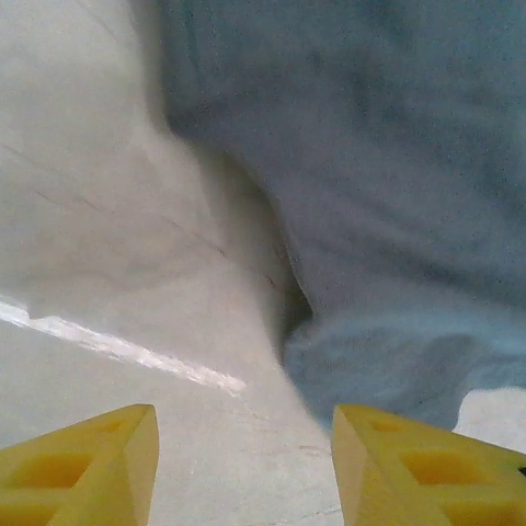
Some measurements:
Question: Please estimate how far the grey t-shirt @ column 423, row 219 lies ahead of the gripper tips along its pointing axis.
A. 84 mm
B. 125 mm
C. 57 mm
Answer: A

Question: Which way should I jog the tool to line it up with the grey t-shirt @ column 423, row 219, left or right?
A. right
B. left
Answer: A

